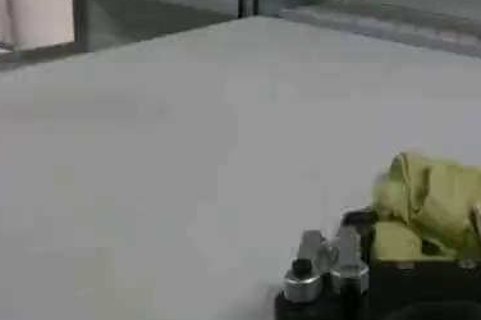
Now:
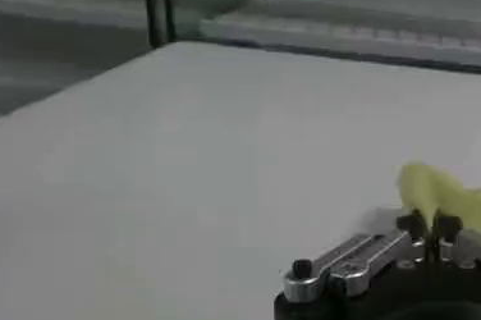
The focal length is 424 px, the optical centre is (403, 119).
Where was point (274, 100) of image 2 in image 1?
[325, 64]
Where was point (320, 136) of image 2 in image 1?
[358, 91]
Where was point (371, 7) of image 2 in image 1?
[439, 11]
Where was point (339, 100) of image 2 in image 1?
[383, 70]
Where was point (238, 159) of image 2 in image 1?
[284, 97]
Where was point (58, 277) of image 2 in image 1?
[135, 144]
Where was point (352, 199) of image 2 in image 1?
[371, 134]
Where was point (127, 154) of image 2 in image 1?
[198, 83]
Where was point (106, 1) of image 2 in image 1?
out of view
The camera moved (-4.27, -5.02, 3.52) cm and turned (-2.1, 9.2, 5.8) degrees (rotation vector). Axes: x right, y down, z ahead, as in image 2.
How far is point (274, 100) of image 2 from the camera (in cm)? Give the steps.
In image 1: (325, 64)
Lens distortion: small
Without the rotation = (325, 64) rotated by (2.1, -9.2, -5.8) degrees = (245, 57)
Disparity in y = 57 - 100 = -43 px
Pixels from centre = 57 - 119 = -62 px
Depth = (focal length * move down - pixels from centre * move ahead) / disparity = (424 * (-5.02) - (-62) * 3.52) / (-43) = (-2128.48 - (-218.24)) / (-43) = -1910.24 / (-43) = 44.4 cm
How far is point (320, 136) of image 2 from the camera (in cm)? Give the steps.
In image 1: (358, 91)
Lens distortion: small
Without the rotation = (358, 91) rotated by (2.1, -9.2, -5.8) degrees = (284, 83)
Disparity in y = 83 - 136 = -53 px
Pixels from centre = 83 - 119 = -36 px
Depth = (focal length * move down - pixels from centre * move ahead) / disparity = (424 * (-5.02) - (-36) * 3.52) / (-53) = (-2128.48 - (-126.72)) / (-53) = -2001.76 / (-53) = 37.8 cm
